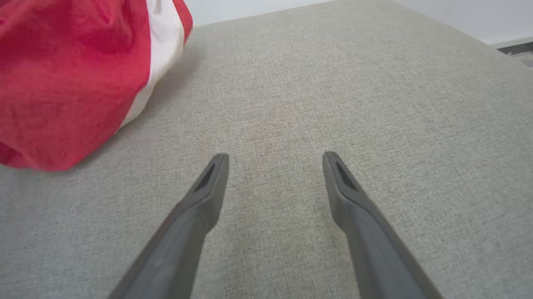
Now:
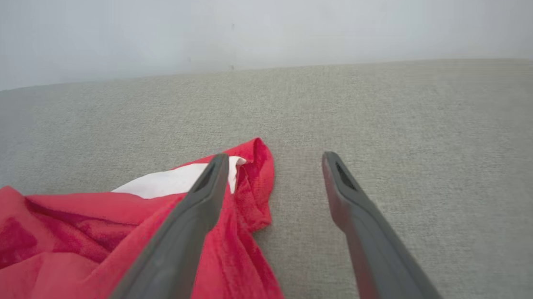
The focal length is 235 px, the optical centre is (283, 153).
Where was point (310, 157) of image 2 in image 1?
[192, 49]
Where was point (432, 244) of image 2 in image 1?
[270, 63]
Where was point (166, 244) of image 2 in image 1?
on the gripper
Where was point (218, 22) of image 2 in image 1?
hidden
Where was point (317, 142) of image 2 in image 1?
[198, 43]
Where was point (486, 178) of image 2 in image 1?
[307, 35]
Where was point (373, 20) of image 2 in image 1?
out of view
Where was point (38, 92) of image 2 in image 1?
out of view
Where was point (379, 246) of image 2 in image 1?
on the gripper
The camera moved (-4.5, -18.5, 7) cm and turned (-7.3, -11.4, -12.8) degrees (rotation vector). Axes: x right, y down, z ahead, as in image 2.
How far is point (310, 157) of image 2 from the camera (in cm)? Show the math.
Match in image 1: (192, 49)
Lens distortion: small
Corrected for the turn = (192, 49) rotated by (7.3, 11.4, 12.8) degrees = (266, 4)
Parallax in y = 4 - 157 = -153 px
Pixels from centre = 4 - 153 = -149 px
Depth = (focal length * move down - pixels from centre * move ahead) / parallax = (235 * (-18.5) - (-149) * 7) / (-153) = (-4347.5 - (-1043)) / (-153) = -3304.5 / (-153) = 21.6 cm
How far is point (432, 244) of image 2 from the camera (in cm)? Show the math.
Match in image 1: (270, 63)
Lens distortion: small
Corrected for the turn = (270, 63) rotated by (7.3, 11.4, 12.8) degrees = (343, 30)
Parallax in y = 30 - 244 = -214 px
Pixels from centre = 30 - 153 = -123 px
Depth = (focal length * move down - pixels from centre * move ahead) / parallax = (235 * (-18.5) - (-123) * 7) / (-214) = (-4347.5 - (-861)) / (-214) = -3486.5 / (-214) = 16.3 cm
